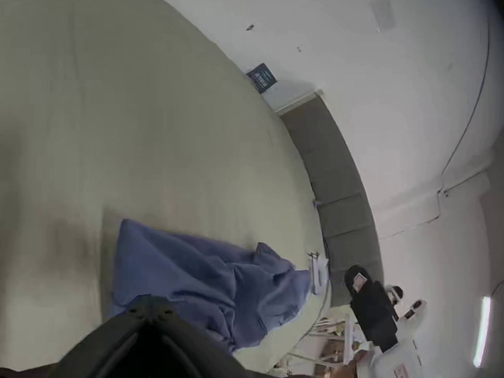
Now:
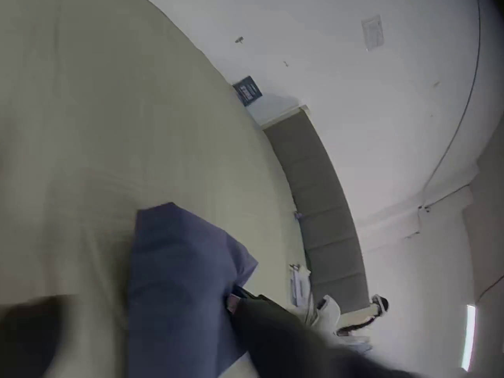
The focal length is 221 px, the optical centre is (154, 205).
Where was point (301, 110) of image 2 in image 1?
[316, 95]
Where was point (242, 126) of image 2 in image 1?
[259, 117]
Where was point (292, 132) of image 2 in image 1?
[309, 118]
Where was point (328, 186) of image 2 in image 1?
[346, 173]
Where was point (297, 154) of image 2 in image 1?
[314, 141]
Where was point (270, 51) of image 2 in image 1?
[283, 37]
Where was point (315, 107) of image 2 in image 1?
[330, 91]
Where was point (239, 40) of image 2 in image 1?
[250, 27]
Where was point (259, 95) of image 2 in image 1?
[273, 81]
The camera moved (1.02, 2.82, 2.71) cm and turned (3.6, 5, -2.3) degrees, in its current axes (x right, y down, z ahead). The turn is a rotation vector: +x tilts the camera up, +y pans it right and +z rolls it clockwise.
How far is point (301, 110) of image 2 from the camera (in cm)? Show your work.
Match in image 1: (316, 95)
Lens distortion: too large to triangulate
Estimated depth ≈ 106.8 cm
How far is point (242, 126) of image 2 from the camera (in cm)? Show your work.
Match in image 1: (259, 117)
Lens distortion: too large to triangulate
Estimated depth ≈ 73.0 cm
